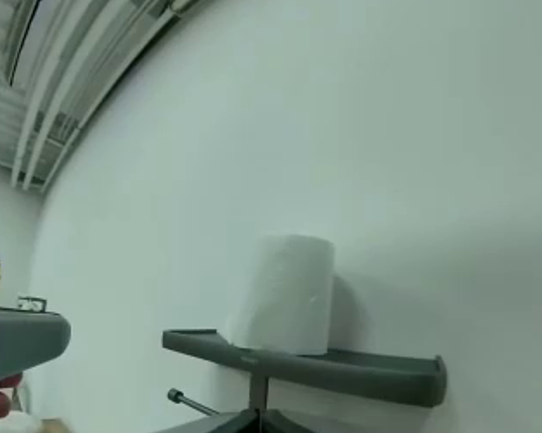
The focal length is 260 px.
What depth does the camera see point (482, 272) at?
Around 21.2 centimeters
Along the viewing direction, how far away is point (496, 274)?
Around 20.3 centimeters
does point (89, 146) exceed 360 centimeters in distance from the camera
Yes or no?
No
